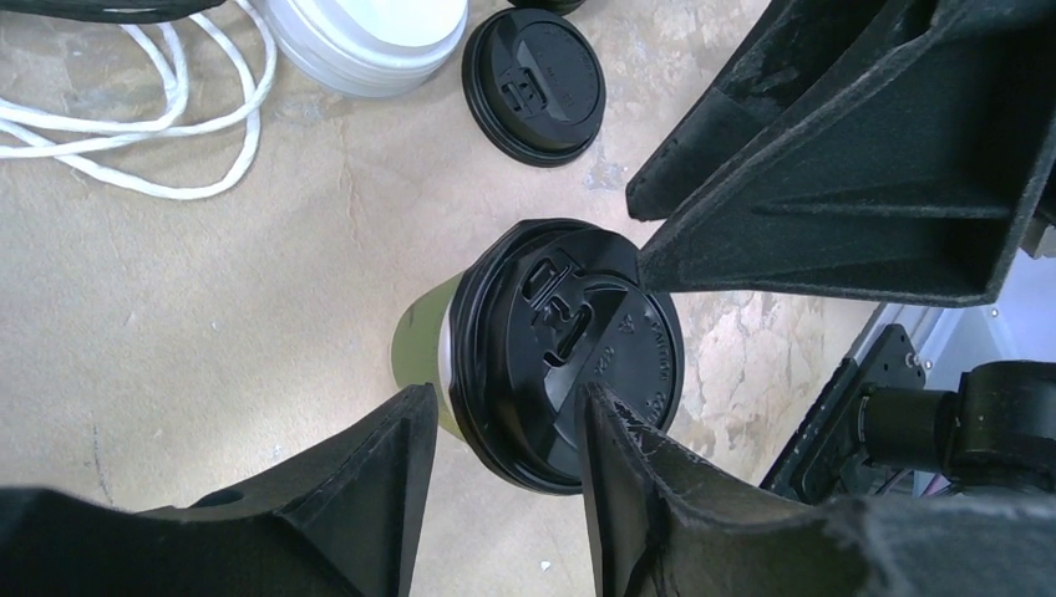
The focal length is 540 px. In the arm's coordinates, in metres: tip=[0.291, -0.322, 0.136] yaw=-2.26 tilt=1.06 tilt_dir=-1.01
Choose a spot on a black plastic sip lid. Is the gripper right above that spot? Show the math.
Black plastic sip lid: pixel (559, 326)
Spot straight below the gripper: (503, 393)
Gap right in the picture ≈ 0.020 m
Gap up in the picture ≈ 0.021 m
Picture right, in the arm's axes = (cos(yaw), sin(yaw)) = (cos(-2.26), sin(-2.26)) = (-0.636, -0.772)
Picture up, in the arm's axes = (-sin(yaw), cos(yaw)) = (0.772, -0.636)
Move = gap right × picture right + gap up × picture up = 0.020 × (-0.636, -0.772) + 0.021 × (0.772, -0.636) = (0.003, -0.029) m
New position = tip + move = (0.291, -0.322) + (0.003, -0.029) = (0.294, -0.351) m
Length of the move = √(0.003² + (-0.029)²) = 0.029 m
Lined up (within 0.02 m)? 0.029 ≥ 0.02, so no
